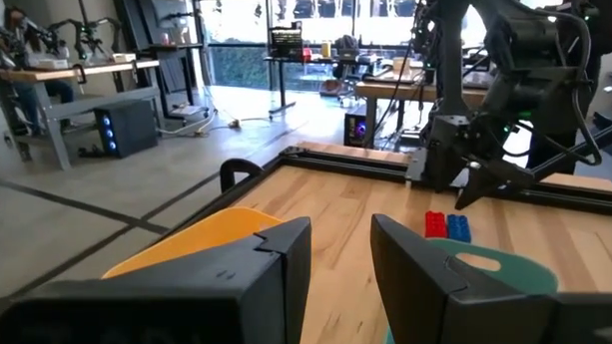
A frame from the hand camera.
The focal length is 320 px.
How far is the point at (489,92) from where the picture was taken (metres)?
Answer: I'd say 0.451 m.
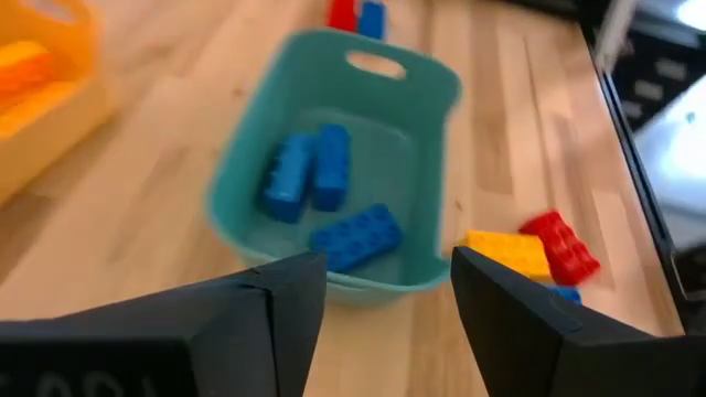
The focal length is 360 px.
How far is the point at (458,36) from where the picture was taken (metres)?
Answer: I'd say 0.469 m.
